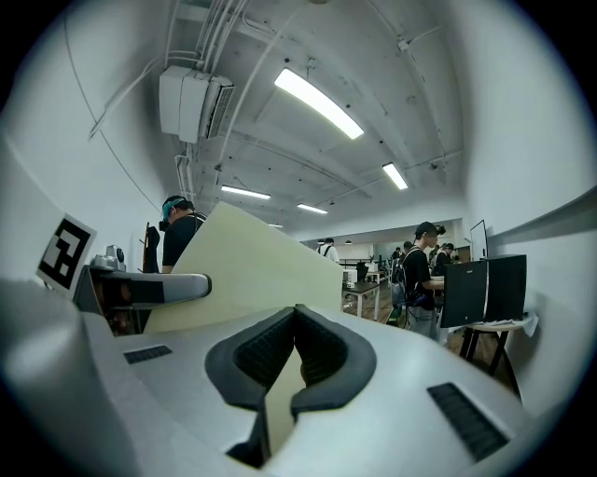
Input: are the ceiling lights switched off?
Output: No, the ceiling lights are on.
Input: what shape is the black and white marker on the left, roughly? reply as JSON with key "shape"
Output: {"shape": "square"}
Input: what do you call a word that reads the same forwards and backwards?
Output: a palindrome
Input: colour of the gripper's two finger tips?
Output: black
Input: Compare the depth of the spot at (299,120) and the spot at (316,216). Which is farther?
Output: the spot at (316,216)
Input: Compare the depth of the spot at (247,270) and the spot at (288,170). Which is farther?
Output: the spot at (288,170)
